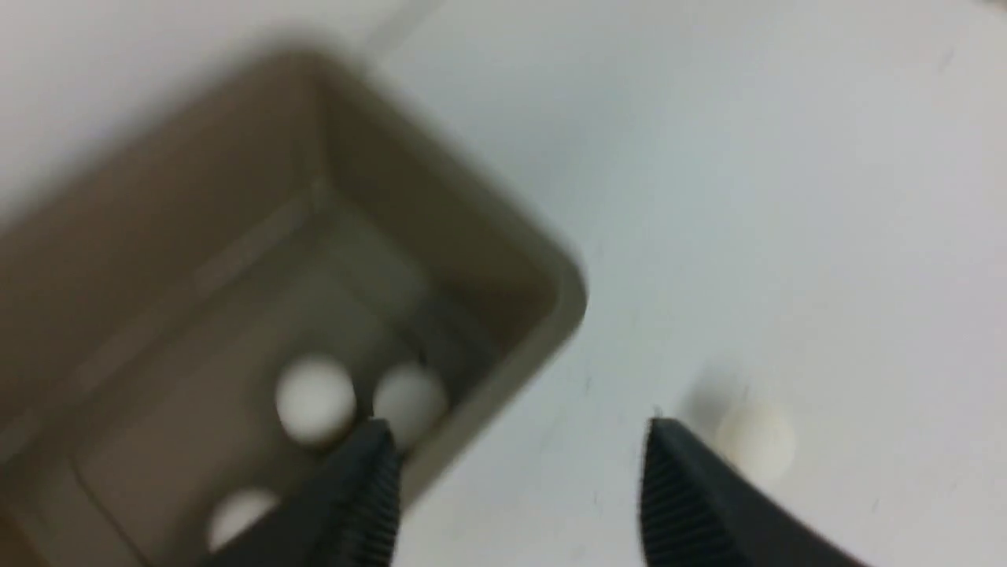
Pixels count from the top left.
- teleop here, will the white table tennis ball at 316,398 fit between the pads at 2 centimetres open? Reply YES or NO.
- NO
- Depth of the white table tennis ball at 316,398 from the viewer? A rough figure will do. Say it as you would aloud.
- thirty-seven centimetres
